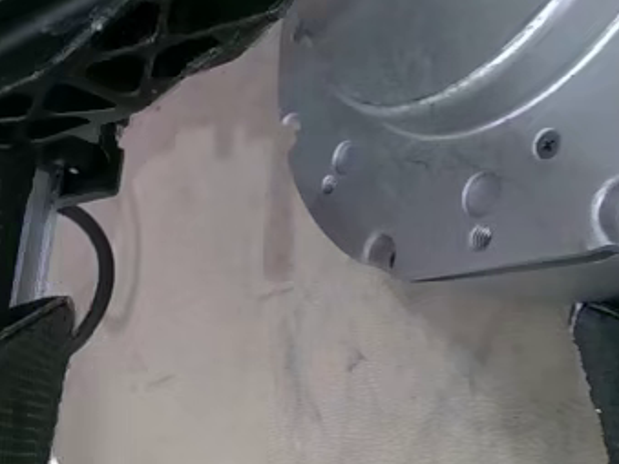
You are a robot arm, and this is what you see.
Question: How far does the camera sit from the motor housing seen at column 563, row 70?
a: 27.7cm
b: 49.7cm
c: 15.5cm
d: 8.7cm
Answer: d

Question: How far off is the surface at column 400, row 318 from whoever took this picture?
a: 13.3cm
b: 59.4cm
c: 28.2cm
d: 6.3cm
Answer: a

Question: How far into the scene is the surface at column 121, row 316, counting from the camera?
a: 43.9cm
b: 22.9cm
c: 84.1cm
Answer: b

